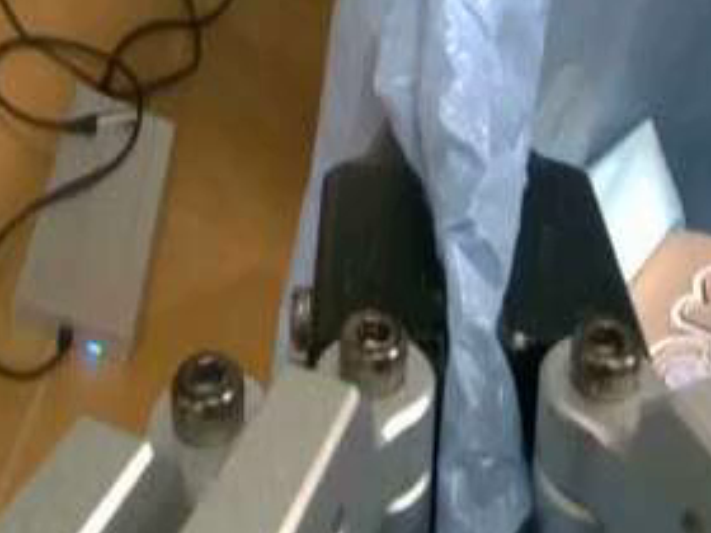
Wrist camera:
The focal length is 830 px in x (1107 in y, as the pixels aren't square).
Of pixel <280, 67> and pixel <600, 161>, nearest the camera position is pixel <600, 161>.
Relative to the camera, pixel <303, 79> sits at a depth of 127.1 cm.
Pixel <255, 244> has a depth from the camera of 112.8 cm.
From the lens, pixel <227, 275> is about 109.5 cm away.
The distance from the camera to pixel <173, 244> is 107.9 cm.
